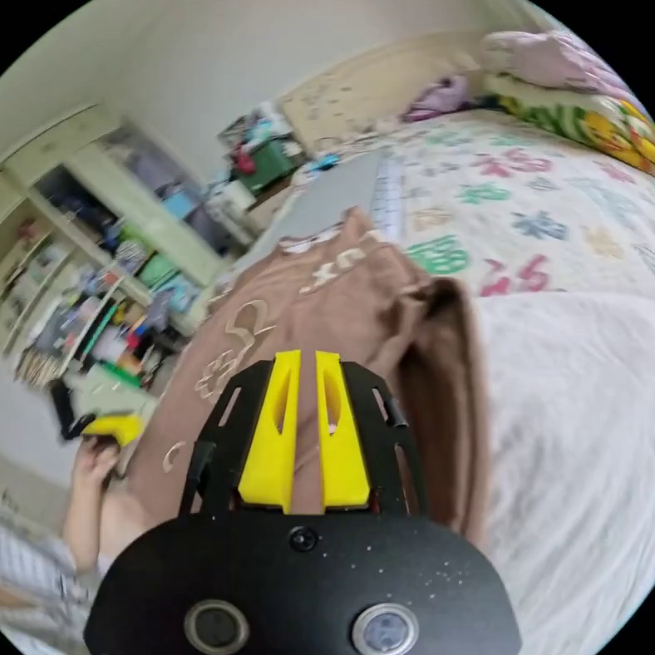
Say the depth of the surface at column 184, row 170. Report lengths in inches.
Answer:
71.5 inches
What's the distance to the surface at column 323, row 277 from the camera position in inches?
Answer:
15.3 inches
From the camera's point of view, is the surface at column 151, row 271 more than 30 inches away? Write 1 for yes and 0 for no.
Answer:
1
